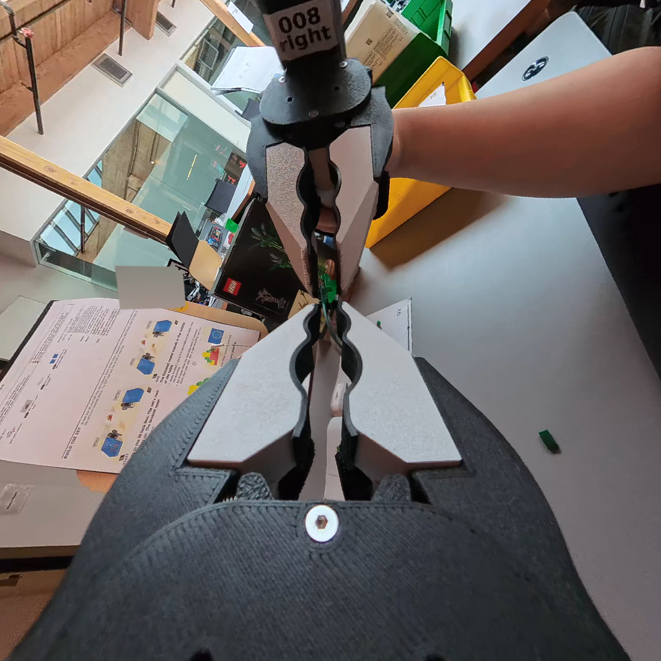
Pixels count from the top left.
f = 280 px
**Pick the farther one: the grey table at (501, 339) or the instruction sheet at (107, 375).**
the instruction sheet

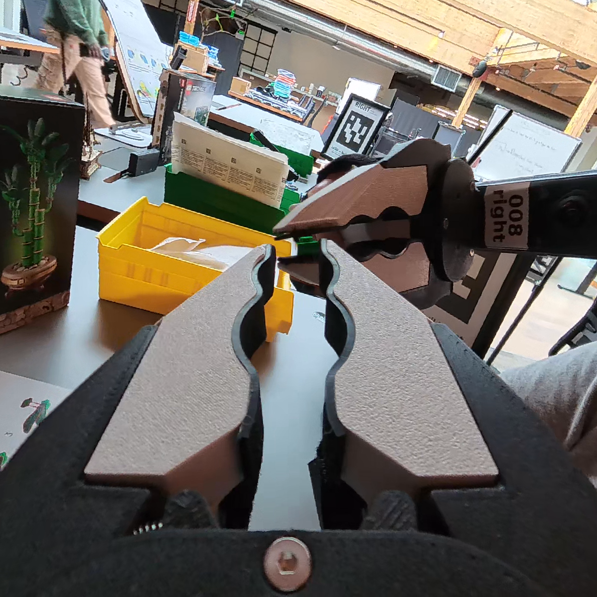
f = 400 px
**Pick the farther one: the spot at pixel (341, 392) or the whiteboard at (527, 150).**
the whiteboard at (527, 150)

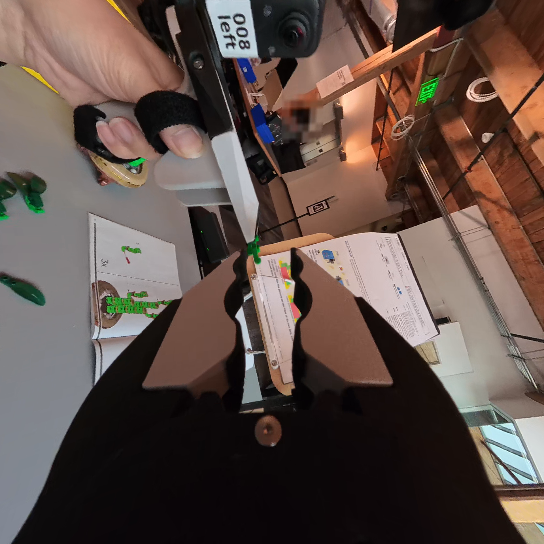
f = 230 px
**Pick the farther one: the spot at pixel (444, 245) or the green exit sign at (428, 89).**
the spot at pixel (444, 245)

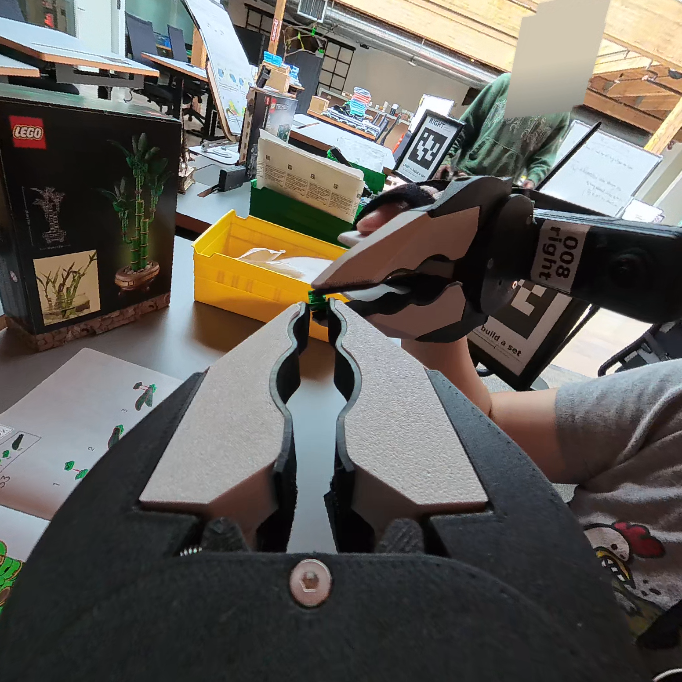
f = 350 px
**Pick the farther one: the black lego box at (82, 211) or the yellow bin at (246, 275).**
the yellow bin

